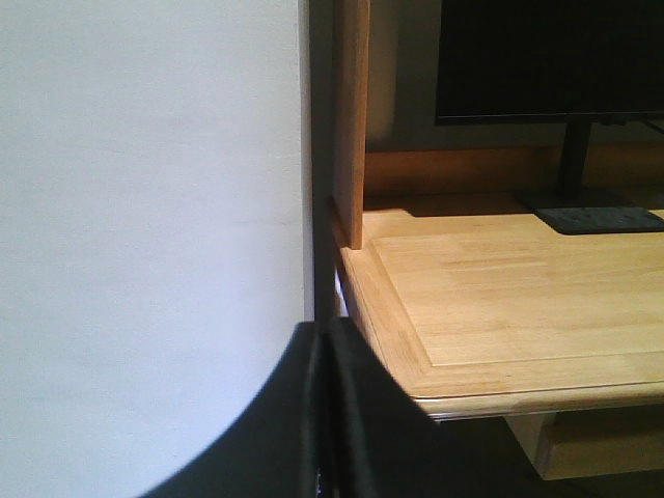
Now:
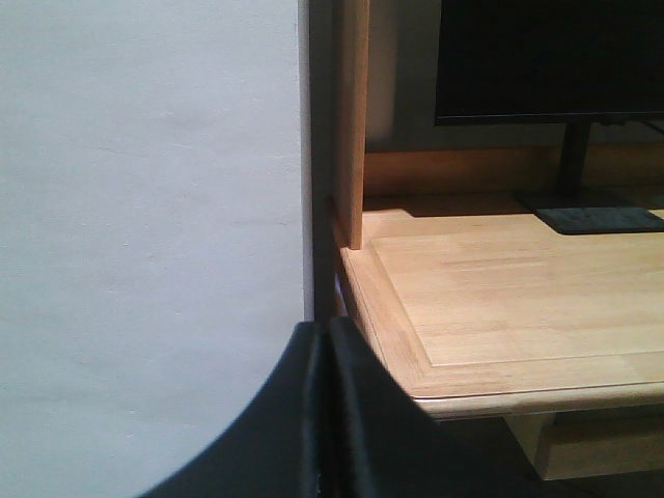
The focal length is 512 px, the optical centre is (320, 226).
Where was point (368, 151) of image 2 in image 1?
[369, 152]
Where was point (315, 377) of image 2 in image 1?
on the gripper
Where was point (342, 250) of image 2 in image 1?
[343, 250]
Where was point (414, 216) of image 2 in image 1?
[414, 216]
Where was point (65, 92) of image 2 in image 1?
[66, 92]
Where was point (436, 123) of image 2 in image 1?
[436, 124]
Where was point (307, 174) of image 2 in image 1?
[307, 174]
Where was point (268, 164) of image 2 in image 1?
[268, 164]
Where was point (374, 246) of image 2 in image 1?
[374, 246]
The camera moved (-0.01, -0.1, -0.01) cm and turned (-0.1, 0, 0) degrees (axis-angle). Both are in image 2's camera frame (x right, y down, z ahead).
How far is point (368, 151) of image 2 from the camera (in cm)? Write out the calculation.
Match in image 1: (369, 152)
Lens distortion: small
Without the rotation = (369, 152) rotated by (0.1, 0, 0) degrees = (369, 151)
Shift in x = 369 − 368 = 1 px, too small to triangulate
Depth ≈ 90.2 cm
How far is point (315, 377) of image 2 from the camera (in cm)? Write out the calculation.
Match in image 1: it moves with the camera, so can't triangulate
Depth ≈ 9.1 cm
